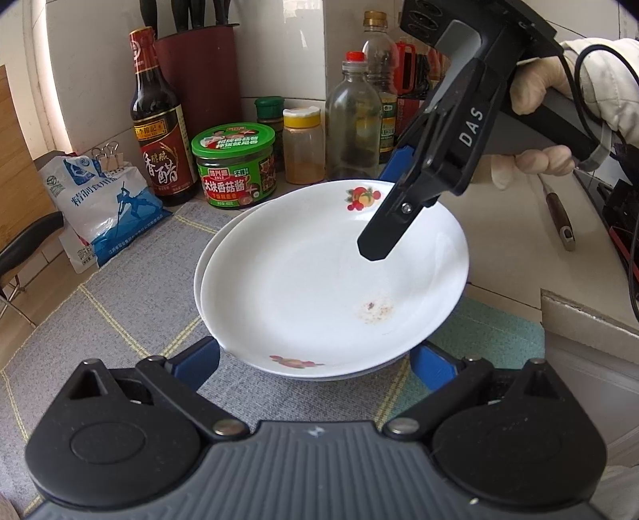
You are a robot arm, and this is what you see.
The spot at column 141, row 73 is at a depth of 25.2 cm.
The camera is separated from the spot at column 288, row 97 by 37.5 cm.
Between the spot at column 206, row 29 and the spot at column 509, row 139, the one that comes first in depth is the spot at column 509, row 139.
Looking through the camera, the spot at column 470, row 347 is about 19.8 cm away.
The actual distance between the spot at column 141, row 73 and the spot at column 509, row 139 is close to 37.9 cm.
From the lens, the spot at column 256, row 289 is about 18.8 cm away.
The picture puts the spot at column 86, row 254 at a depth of 28.4 cm.
